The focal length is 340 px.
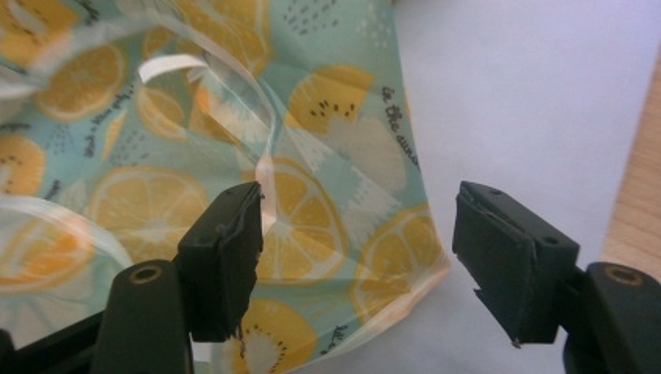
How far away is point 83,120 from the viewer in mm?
169

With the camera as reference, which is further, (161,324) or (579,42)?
(579,42)

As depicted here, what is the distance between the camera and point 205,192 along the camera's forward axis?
0.479ft

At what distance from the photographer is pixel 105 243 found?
0.150 metres

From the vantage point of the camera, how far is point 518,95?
168 millimetres

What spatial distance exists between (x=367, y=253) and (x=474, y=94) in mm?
107

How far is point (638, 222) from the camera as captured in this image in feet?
0.492

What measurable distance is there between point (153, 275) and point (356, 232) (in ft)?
0.209

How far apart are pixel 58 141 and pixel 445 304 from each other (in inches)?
7.96

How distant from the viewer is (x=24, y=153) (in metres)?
0.171

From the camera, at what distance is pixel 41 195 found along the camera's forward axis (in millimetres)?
166

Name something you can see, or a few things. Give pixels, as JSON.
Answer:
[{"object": "cloth", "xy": [312, 117]}]

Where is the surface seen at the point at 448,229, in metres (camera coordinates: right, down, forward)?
(0.053, 0.019, 0.151)

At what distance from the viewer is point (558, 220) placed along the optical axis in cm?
14.8

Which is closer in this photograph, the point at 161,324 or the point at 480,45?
the point at 161,324

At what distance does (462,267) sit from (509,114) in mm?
79

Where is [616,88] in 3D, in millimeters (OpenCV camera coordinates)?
(140, -48, 165)

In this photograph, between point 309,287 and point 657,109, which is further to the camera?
point 657,109
